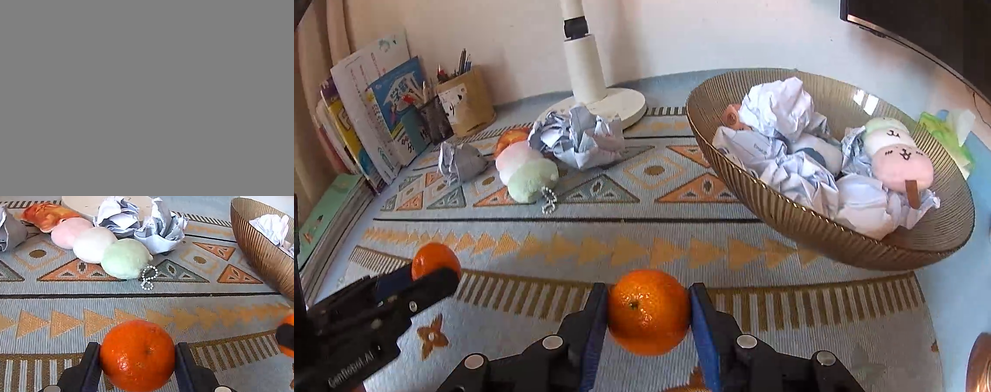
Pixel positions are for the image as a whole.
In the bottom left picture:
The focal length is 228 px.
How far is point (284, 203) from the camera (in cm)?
52.4
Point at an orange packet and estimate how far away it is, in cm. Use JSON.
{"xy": [44, 214], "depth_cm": 24.1}
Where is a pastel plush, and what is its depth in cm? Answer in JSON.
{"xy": [125, 259], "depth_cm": 20.8}
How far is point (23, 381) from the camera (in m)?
0.128
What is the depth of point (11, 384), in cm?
12.4
